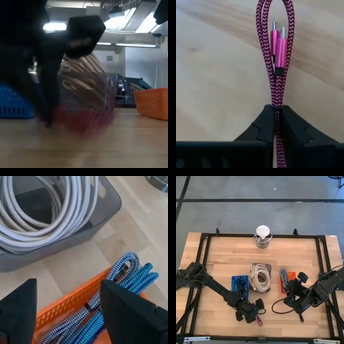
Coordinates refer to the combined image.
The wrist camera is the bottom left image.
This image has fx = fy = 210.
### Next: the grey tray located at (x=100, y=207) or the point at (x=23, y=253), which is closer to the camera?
The point at (x=23, y=253).

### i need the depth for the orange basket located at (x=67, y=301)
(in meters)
0.258 m.

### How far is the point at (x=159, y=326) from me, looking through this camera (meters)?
0.067 m.

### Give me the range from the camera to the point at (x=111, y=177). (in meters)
0.434 m.

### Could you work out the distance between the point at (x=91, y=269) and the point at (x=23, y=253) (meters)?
0.119 m.

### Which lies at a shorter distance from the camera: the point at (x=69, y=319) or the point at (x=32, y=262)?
The point at (x=69, y=319).

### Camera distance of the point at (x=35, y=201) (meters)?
0.354 m.

